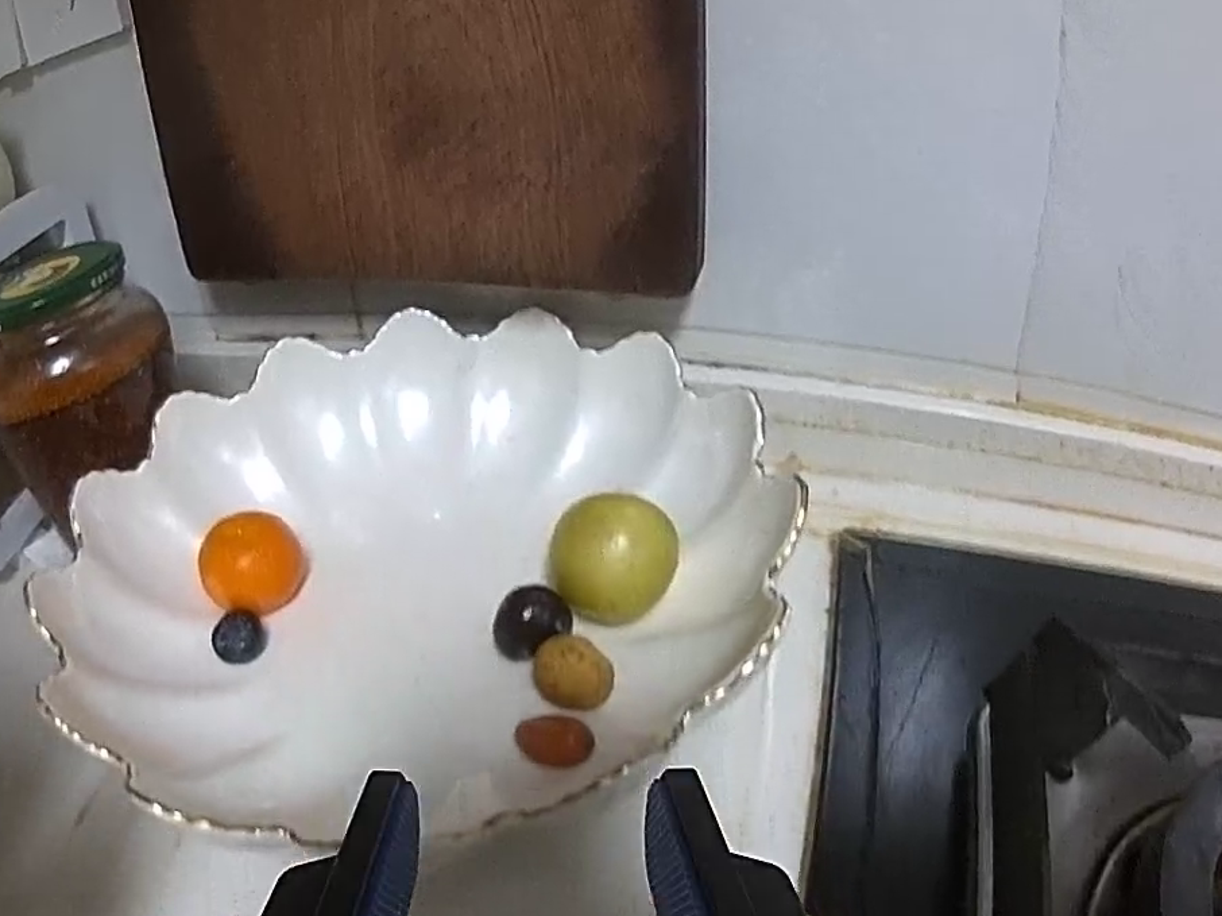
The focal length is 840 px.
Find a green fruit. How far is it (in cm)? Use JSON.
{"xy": [613, 545], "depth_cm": 28.9}
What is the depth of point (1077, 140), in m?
0.252
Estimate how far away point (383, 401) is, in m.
0.392
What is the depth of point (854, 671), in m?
0.293
